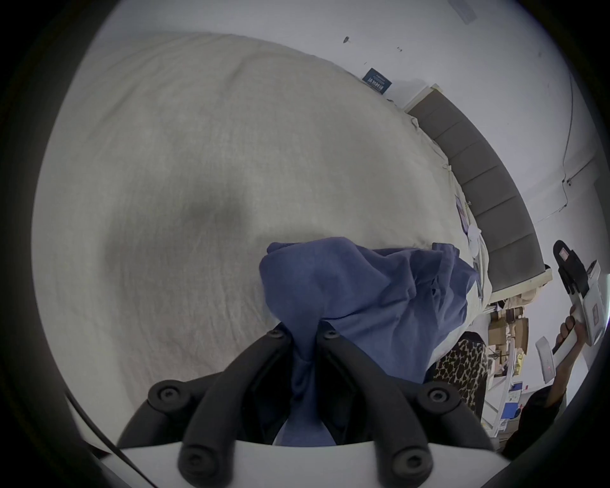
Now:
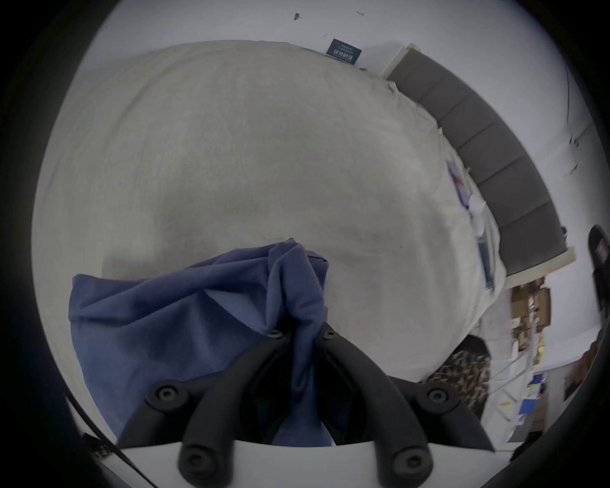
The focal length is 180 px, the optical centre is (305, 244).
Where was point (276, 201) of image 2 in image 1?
[384, 204]
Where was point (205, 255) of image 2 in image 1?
[356, 231]
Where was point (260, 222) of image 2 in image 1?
[380, 217]
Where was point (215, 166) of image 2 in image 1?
[346, 165]
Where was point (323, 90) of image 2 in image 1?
[380, 122]
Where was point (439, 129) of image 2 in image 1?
[449, 166]
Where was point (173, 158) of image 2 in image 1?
[312, 145]
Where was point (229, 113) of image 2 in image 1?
[336, 123]
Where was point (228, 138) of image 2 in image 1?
[345, 146]
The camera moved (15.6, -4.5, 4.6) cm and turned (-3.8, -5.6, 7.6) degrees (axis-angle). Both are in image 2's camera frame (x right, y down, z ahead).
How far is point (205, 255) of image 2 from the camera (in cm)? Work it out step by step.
Same point in image 1: (356, 231)
Lens distortion: too large to triangulate
Depth ~ 13.7 cm
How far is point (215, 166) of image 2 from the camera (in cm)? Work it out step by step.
Same point in image 1: (346, 165)
Lens distortion: too large to triangulate
Depth ~ 16.4 cm
